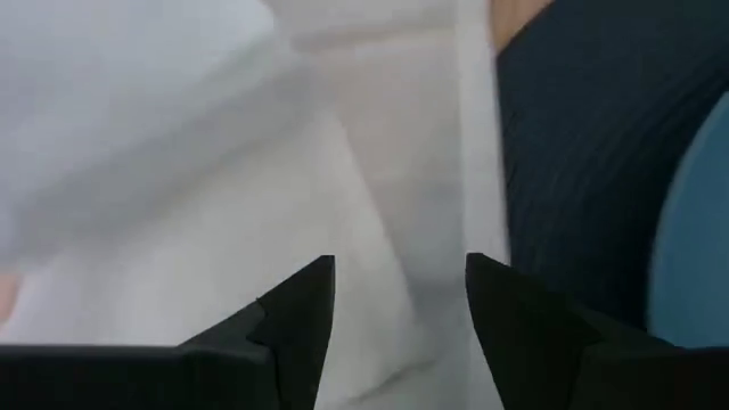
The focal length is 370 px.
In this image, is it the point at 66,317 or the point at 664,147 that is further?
the point at 66,317

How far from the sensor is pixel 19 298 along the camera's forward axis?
17.5cm

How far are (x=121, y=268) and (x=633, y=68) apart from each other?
223 millimetres

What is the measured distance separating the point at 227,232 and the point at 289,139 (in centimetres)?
4.8

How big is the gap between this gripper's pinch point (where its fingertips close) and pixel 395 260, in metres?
0.03

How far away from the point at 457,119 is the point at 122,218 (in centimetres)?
15.8

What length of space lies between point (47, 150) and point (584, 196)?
24.9 cm

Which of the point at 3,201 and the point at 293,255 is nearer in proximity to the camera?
the point at 293,255

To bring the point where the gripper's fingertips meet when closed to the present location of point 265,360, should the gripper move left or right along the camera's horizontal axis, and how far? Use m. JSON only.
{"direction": "left", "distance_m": 0.025}

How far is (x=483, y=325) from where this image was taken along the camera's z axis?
0.301 feet

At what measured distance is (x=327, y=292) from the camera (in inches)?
3.59

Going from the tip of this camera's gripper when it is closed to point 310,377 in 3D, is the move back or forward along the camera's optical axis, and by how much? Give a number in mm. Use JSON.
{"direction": "back", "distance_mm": 31}

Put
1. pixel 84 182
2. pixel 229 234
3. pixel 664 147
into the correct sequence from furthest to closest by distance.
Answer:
pixel 84 182
pixel 229 234
pixel 664 147

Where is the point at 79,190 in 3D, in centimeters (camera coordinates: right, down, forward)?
(-14.3, -0.9, 18.1)

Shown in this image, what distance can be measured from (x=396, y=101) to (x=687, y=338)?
4.87 inches

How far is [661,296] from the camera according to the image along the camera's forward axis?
0.10 m

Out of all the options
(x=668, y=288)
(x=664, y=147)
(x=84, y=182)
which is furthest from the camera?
(x=84, y=182)

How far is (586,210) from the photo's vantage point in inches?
4.81

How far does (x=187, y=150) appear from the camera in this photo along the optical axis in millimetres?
173

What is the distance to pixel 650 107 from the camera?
12.7 cm

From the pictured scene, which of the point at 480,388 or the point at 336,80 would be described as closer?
the point at 480,388

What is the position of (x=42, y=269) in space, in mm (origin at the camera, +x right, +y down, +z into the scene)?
(-156, 29, 176)

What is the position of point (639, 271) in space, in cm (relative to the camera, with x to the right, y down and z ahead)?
(8.4, 1.9, 11.2)

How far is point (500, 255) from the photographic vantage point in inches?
4.91

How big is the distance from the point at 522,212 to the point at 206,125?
0.472ft

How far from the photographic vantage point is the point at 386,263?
13.7cm

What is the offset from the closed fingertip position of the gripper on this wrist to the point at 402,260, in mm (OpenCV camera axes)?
(3, 0, 25)
